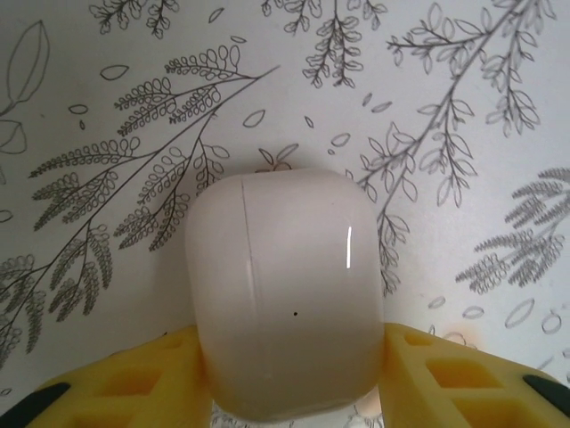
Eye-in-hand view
The distance from the camera to the closed white charging case seen at <285, 285> is 7.3 centimeters.
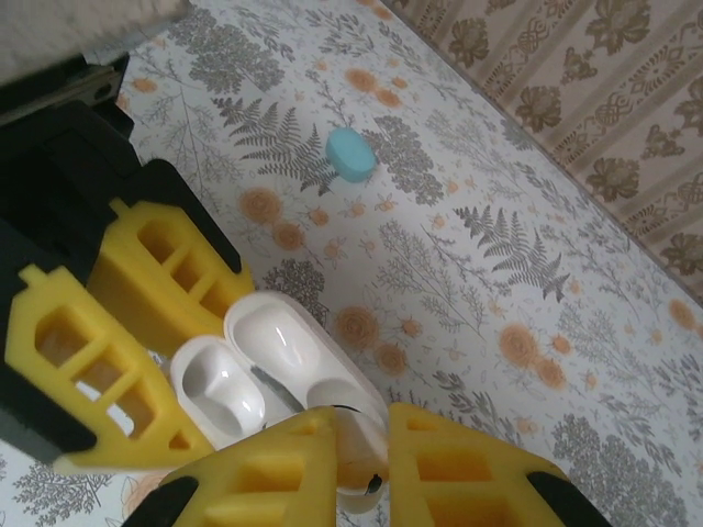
The distance from the camera to point <1, 240> is 8.2 centimeters.
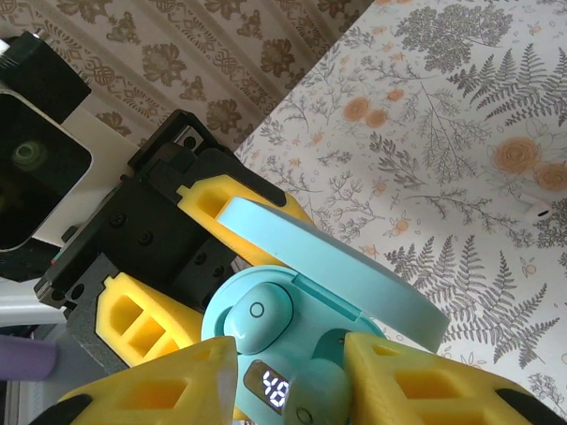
The distance from the camera to point <294, 255> is 8.0 centimeters.
